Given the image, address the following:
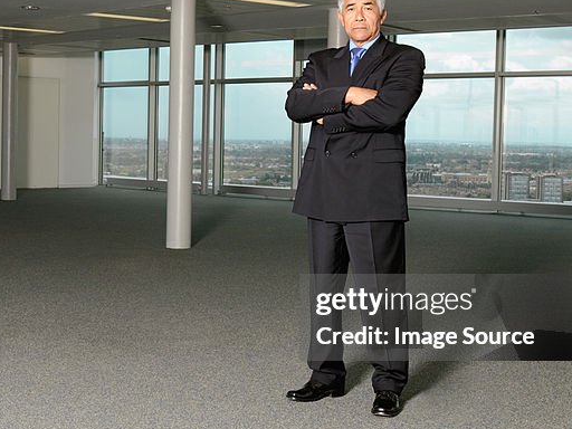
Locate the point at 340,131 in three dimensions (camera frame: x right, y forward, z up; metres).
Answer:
(0.24, 4.51, 0.37)

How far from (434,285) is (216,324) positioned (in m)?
3.01

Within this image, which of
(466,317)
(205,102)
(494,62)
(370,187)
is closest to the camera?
(370,187)

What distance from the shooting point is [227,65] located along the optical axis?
74.5 ft

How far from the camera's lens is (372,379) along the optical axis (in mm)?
4875

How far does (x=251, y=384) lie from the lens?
17.3ft

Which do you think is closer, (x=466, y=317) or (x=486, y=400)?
(x=486, y=400)

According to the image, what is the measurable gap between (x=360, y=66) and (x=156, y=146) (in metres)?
19.7

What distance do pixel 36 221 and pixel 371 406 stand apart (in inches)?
416

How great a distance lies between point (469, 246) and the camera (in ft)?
41.2

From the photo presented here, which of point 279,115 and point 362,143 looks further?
point 279,115

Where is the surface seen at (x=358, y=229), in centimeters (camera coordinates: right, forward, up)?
(32, 456, -7)

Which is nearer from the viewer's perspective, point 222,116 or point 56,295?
point 56,295

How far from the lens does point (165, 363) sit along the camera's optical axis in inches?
224

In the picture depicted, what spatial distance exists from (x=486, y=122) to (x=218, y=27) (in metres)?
5.28

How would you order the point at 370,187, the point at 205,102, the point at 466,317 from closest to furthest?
the point at 370,187 → the point at 466,317 → the point at 205,102

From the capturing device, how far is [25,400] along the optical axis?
4788mm

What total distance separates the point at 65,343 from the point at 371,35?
9.30 ft

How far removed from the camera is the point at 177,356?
5.89 m

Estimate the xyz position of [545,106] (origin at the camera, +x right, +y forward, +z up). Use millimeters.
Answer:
(4529, 18296, 1897)

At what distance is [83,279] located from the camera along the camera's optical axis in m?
8.86

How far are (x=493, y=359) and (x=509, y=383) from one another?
62cm

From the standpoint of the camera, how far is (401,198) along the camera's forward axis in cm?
449
